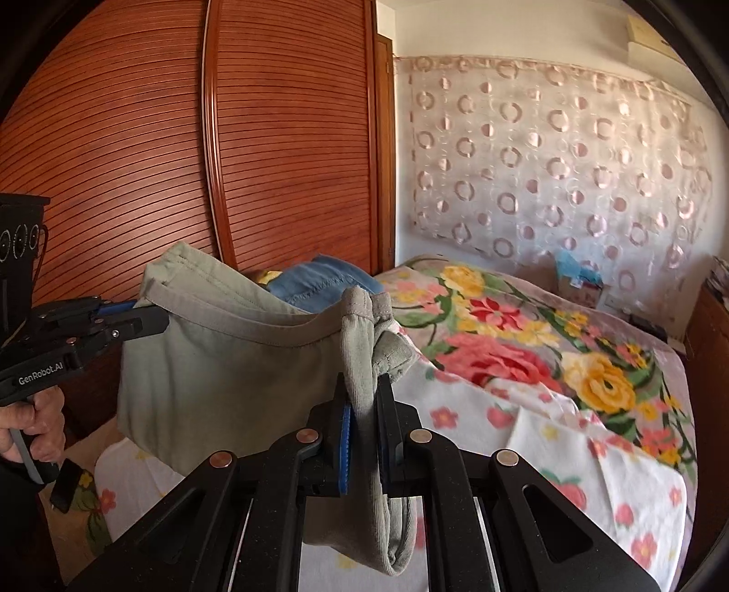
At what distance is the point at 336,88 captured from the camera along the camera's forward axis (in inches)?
31.75

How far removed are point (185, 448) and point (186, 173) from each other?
0.73 meters

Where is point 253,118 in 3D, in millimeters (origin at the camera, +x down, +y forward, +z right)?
(-573, 651, -319)

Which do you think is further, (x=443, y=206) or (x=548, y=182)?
(x=443, y=206)

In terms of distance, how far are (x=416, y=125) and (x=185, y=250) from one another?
2104mm

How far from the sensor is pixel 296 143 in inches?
31.60

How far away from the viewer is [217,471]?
0.06 meters

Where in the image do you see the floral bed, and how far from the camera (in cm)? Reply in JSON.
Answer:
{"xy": [546, 364], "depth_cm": 73.4}

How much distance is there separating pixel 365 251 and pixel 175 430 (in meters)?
1.18

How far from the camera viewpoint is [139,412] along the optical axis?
0.16 m

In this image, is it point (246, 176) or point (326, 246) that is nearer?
point (246, 176)

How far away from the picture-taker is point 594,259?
1.32m

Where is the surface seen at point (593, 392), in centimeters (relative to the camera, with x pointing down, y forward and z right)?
(23.9, 61.1, 69.5)

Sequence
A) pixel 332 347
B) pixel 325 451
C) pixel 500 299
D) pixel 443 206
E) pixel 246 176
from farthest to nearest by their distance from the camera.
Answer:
pixel 443 206, pixel 500 299, pixel 246 176, pixel 332 347, pixel 325 451

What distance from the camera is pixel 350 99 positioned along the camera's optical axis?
2.877 ft

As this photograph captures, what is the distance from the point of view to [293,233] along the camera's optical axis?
93.4cm

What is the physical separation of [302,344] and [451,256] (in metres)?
2.08

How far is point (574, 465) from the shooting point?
0.21 meters
